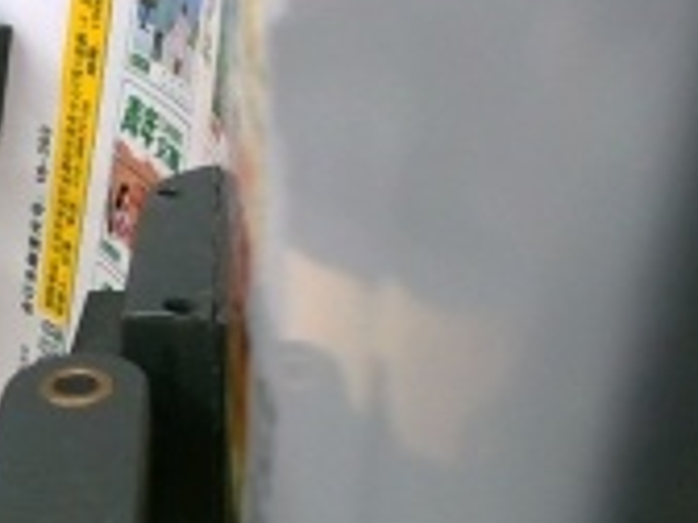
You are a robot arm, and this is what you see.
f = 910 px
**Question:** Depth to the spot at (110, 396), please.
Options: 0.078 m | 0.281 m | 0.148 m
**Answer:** 0.078 m

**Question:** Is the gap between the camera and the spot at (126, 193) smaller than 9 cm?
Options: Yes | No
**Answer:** No

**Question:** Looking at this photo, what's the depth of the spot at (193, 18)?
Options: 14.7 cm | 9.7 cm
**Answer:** 14.7 cm

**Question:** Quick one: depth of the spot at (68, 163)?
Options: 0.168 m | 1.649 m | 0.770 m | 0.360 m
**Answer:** 0.168 m

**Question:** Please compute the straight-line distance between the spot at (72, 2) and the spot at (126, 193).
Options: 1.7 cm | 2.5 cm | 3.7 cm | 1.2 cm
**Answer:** 3.7 cm

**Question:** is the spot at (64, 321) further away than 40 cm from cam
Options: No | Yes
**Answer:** No

